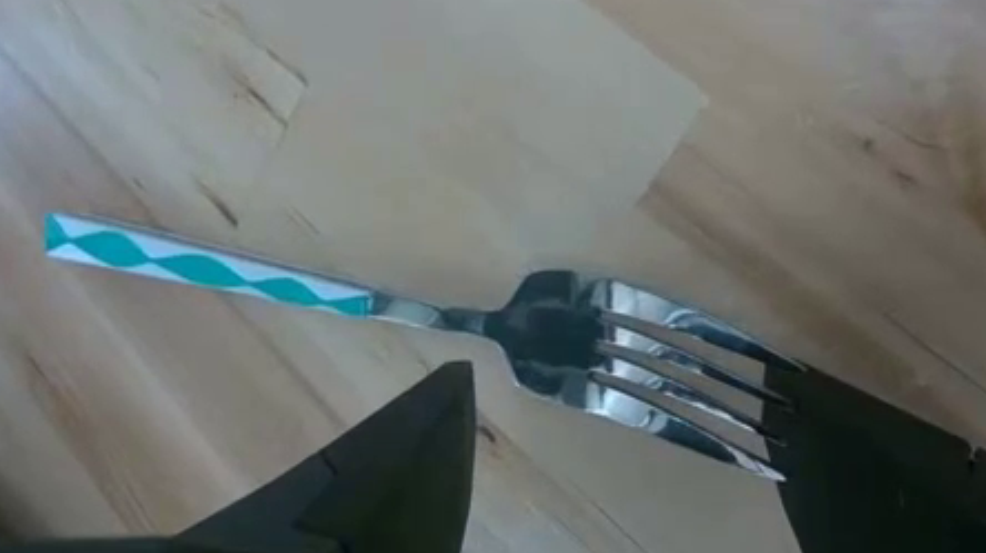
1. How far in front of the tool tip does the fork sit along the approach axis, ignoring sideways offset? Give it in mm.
approx. 10 millimeters
